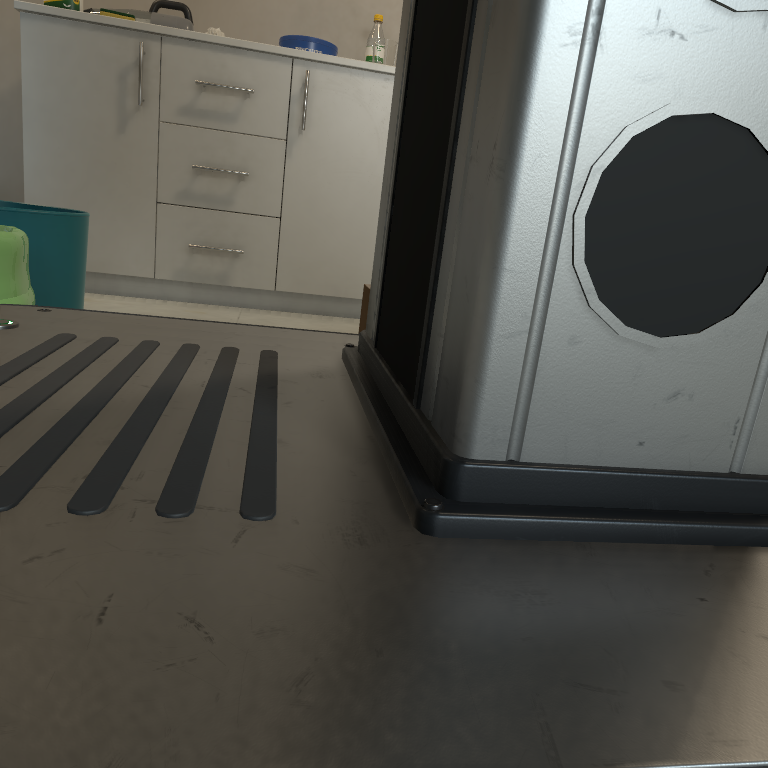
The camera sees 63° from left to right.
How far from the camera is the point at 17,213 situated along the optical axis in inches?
29.73

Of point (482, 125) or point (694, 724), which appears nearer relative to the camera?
point (694, 724)

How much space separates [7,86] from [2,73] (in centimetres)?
4.2

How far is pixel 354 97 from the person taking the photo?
1.930 metres

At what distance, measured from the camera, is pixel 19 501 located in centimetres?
16.1

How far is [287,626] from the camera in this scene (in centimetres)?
12.6

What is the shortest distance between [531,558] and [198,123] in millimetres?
2000

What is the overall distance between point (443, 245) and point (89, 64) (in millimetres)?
2012

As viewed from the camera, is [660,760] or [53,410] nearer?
[660,760]

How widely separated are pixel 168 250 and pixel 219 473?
193.1 cm

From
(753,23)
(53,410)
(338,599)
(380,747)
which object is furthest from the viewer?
(53,410)

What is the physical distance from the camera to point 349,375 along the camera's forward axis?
0.333m

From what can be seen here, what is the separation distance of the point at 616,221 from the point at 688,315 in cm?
3.6

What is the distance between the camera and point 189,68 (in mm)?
1837

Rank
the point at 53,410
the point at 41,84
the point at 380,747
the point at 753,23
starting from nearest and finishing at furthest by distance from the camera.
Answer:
the point at 380,747, the point at 753,23, the point at 53,410, the point at 41,84

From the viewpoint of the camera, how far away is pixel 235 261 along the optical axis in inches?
78.90

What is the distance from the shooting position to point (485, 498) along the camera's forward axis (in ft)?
0.586

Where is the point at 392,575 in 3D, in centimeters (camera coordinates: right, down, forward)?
(0.2, 4.6, 14.9)

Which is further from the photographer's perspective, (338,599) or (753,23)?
(753,23)

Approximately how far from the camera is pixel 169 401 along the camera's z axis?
0.839 feet

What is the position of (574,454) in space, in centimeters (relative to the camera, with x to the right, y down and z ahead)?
(5.6, 2.1, 18.3)

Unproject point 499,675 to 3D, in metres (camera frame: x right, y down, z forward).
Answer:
(0.022, 0.056, 0.120)

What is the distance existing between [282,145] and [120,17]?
1.896ft
